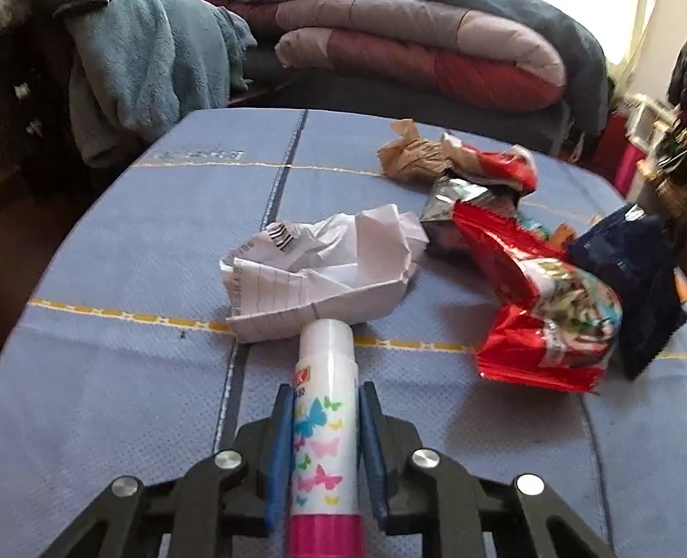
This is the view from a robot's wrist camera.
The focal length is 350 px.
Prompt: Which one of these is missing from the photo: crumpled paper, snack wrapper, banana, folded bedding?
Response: Banana

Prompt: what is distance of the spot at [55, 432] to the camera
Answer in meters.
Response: 0.098 meters

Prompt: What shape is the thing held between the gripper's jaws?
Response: It is a long, upright cylinder with a slightly narrower top.

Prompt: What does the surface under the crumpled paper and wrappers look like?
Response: It is a blue covering with yellow and dark lines running across it.

